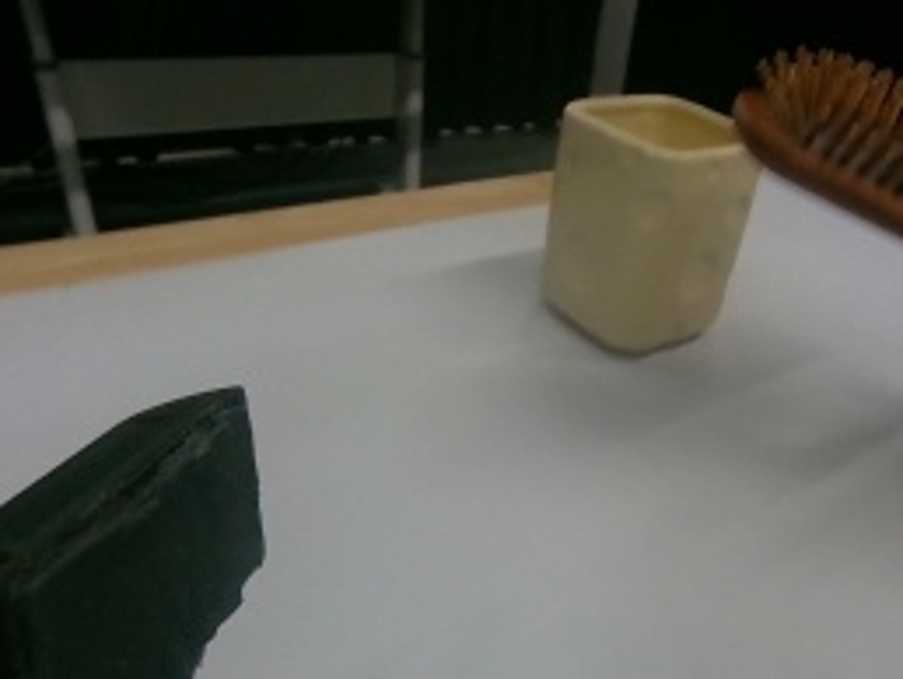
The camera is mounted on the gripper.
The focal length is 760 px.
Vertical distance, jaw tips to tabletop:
14.3 cm
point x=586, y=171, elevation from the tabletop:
8.9 cm
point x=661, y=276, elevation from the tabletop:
5.2 cm
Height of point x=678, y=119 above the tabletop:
10.4 cm
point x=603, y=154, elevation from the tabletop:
10.1 cm
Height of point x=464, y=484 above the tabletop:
0.0 cm
